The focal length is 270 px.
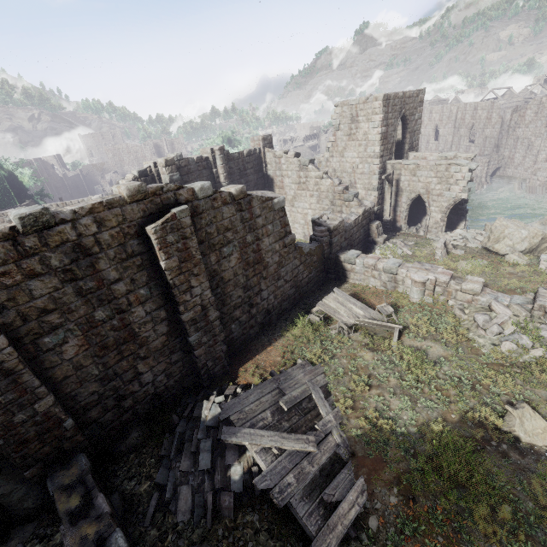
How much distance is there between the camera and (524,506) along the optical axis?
19.8ft

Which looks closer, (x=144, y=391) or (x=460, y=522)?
(x=460, y=522)

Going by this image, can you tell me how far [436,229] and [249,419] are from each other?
19.9 meters

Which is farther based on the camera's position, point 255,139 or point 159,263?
point 255,139

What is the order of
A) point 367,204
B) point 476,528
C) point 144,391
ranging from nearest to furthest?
1. point 476,528
2. point 144,391
3. point 367,204

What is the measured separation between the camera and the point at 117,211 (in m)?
7.20

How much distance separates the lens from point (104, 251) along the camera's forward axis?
7.21 m

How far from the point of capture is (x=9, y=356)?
19.9 feet

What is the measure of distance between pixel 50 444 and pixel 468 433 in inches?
442

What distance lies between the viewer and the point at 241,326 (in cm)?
1191

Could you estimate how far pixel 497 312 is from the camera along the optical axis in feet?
35.4

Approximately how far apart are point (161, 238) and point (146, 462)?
686cm

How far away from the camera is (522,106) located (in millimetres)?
56531

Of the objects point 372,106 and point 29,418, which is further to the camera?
point 372,106

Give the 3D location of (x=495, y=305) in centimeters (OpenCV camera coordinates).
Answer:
(888, 128, 1095)

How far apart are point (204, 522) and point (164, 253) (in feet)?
23.1

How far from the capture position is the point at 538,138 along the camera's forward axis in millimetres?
34219

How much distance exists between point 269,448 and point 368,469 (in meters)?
2.68

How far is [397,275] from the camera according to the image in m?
13.8

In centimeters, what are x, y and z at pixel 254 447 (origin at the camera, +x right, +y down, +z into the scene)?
(-49, 444, 698)

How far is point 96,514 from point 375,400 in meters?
7.92

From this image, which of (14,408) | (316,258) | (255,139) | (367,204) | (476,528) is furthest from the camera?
(255,139)

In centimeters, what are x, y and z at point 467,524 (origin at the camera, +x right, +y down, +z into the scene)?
(413, 533, 581)
